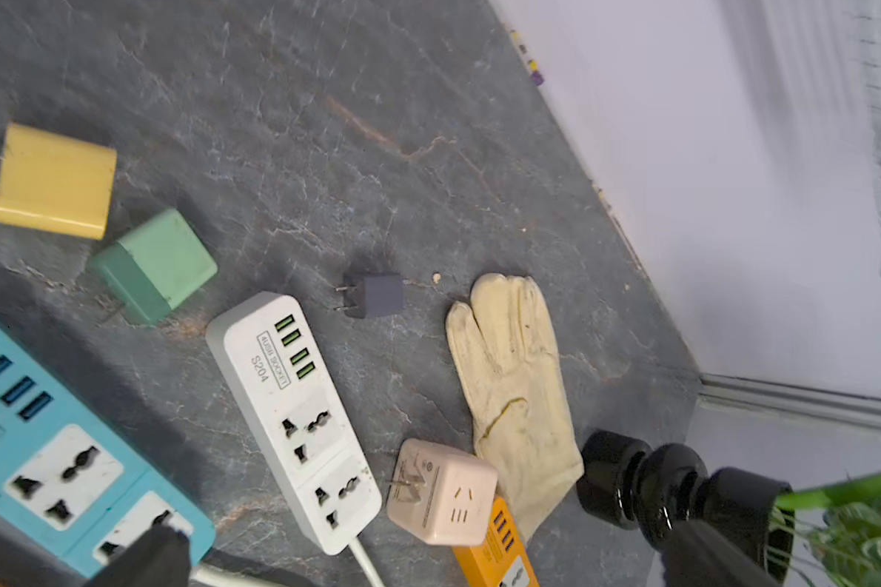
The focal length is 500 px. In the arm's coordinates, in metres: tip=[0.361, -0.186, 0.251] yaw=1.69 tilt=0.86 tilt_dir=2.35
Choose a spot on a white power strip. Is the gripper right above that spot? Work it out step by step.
White power strip: at (296, 416)
Where the gripper would land: (118, 377)
Error right in the picture ≈ 0.087 m
Error up in the picture ≈ -0.029 m
Picture right, in the arm's axes = (cos(yaw), sin(yaw)) = (cos(1.69), sin(1.69)) = (-0.119, 0.993)
Picture up, in the arm's axes = (-sin(yaw), cos(yaw)) = (-0.993, -0.119)
Move = error right × picture right + error up × picture up = 0.087 × (-0.119, 0.993) + (-0.029) × (-0.993, -0.119) = (0.018, 0.090) m
New position = tip + move = (0.361, -0.186) + (0.018, 0.090) = (0.379, -0.096) m
Distance to move = √(0.018² + 0.090²) = 0.092 m
Lined up (within 0.02 m)? 0.092 ≥ 0.02, so no
